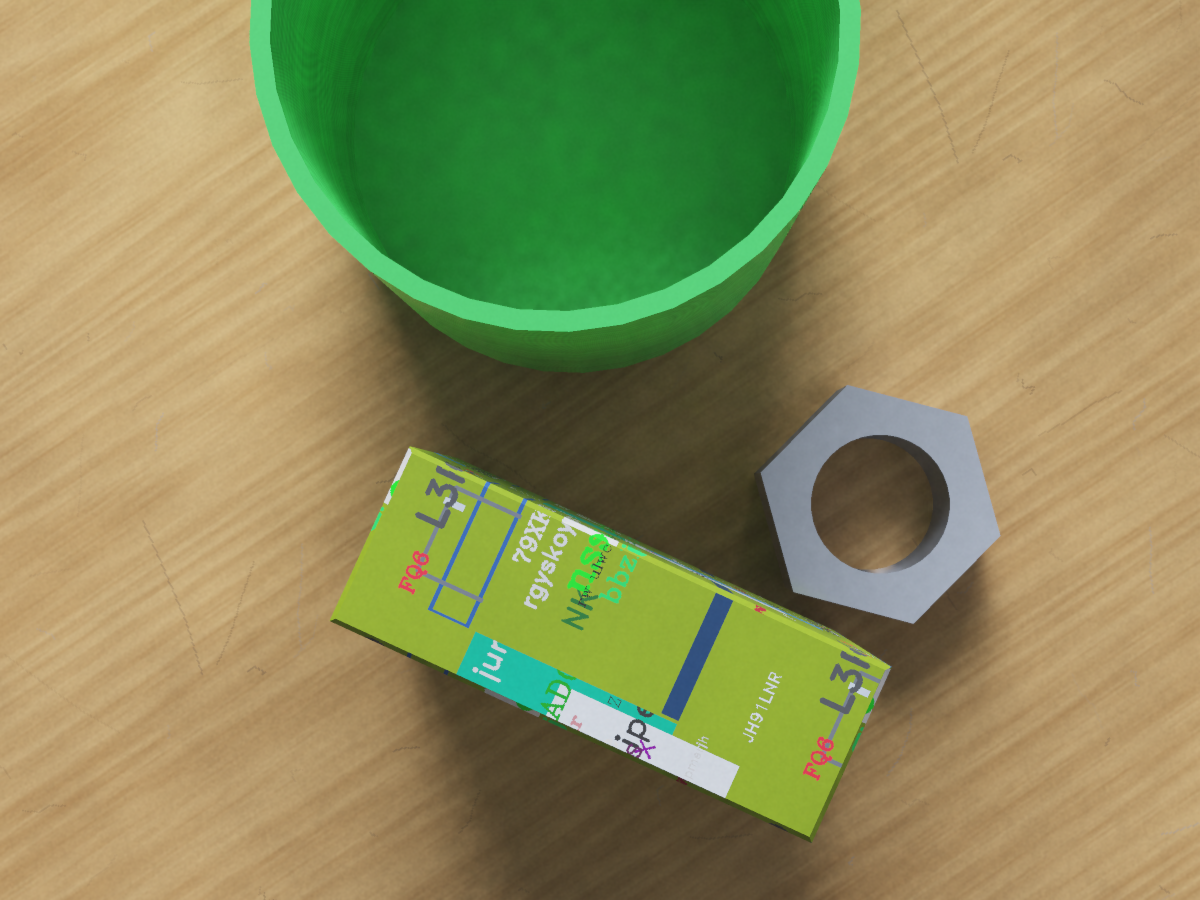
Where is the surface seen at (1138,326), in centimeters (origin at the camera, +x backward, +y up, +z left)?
(-38.3, 2.3, -10.2)

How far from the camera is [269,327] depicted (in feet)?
1.263

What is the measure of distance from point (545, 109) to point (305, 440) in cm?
7.8

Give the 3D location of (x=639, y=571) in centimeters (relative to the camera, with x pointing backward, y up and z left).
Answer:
(-29.7, -1.8, -0.6)

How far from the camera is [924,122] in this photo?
38.4 cm

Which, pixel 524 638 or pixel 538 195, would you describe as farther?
pixel 538 195

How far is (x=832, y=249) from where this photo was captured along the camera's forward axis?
38.4 cm

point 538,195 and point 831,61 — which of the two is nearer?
point 831,61

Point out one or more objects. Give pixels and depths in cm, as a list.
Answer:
- box (612, 640): 29.7 cm

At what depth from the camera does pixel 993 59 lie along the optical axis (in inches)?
15.13

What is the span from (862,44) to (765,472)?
0.285 ft

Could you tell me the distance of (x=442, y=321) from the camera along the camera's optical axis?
32.4 cm

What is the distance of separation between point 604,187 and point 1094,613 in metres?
0.123

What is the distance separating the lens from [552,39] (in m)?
0.382

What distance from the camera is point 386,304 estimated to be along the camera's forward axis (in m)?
0.385

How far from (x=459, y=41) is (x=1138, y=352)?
0.464ft

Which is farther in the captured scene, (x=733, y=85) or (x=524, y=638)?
(x=733, y=85)

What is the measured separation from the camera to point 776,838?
381 millimetres
